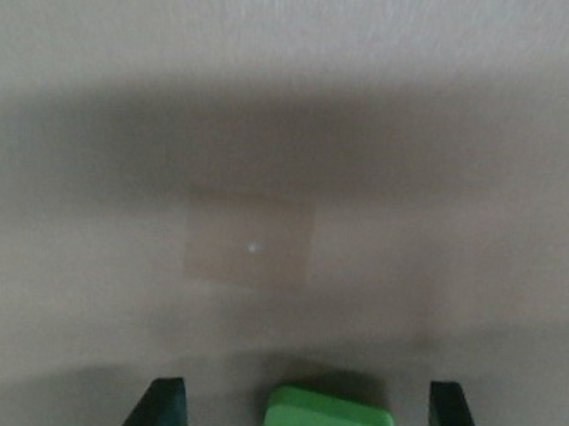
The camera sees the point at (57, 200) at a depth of 16.4 centimetres.
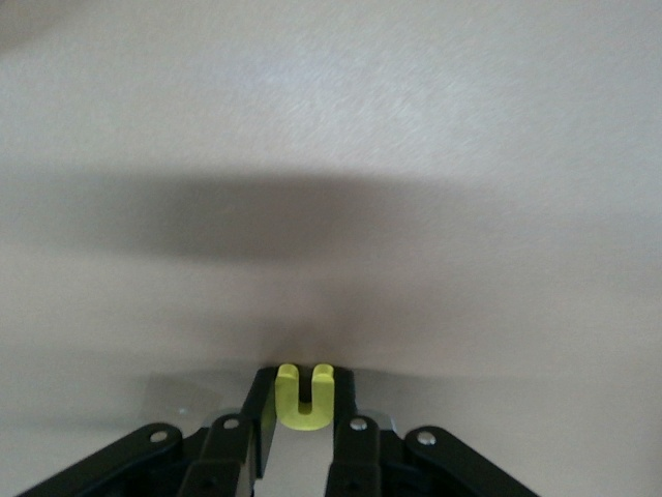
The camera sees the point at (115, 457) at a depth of 10.2 centimetres.
